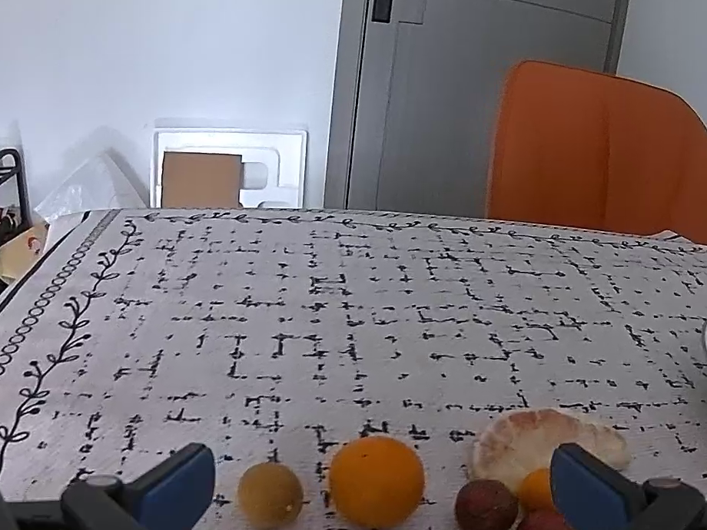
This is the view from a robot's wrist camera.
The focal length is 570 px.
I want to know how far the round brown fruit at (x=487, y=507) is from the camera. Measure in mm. 214 millimetres from the camera.
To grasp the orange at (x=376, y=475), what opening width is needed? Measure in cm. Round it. About 4 centimetres.
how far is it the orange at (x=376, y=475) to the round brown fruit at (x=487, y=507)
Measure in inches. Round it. Roughly 2 inches.
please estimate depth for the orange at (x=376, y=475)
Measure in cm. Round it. The camera is 21 centimetres from the orange at (x=376, y=475).
